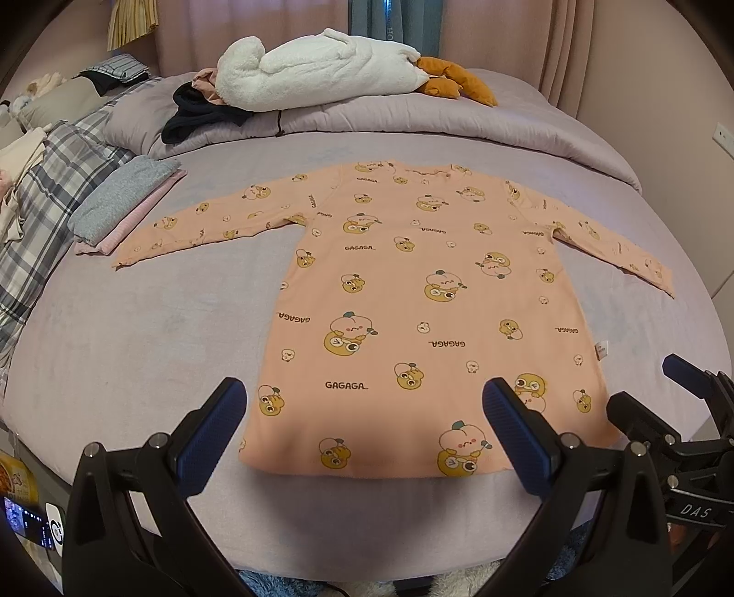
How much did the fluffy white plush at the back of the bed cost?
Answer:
I can't tell its price from this photo.
Need depth of the surface at [496, 136] from the camera. [cm] Digits only.
Answer:
57.5
Measure how far the surface at [385, 153] and the rolled duvet at [413, 124] are from each other. [cm] Digits only.
Answer:
16.7
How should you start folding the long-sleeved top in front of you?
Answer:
Gently grip one sleeve near the cuff and fold it inward across the body, keeping the fabric smooth.
Distance of the orange plush at [454, 83] relative to the point at [317, 69], in cm? Digits only.
Answer:
46.1
Can you see whether the point at [317, 69] or the orange plush at [454, 83] is farther from the camera?
Answer:
orange plush
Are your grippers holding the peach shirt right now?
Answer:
No, it's lying on the bed.
